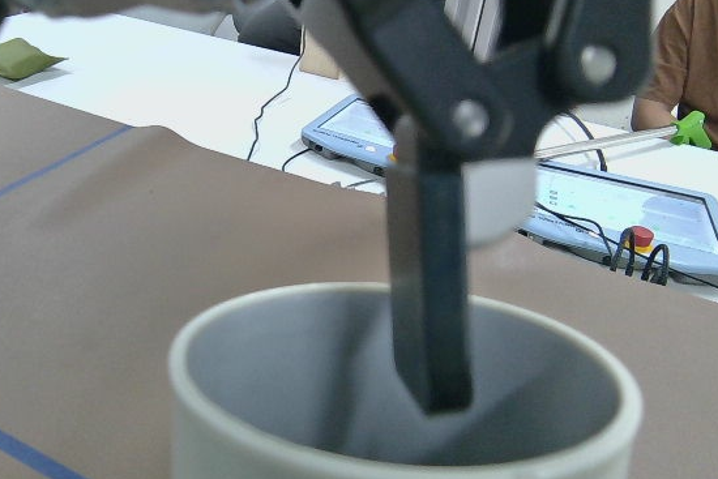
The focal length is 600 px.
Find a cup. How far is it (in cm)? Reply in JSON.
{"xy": [302, 428], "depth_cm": 15.2}
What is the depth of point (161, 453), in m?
0.37
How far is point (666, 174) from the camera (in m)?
1.01
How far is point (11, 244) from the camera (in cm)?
53.3
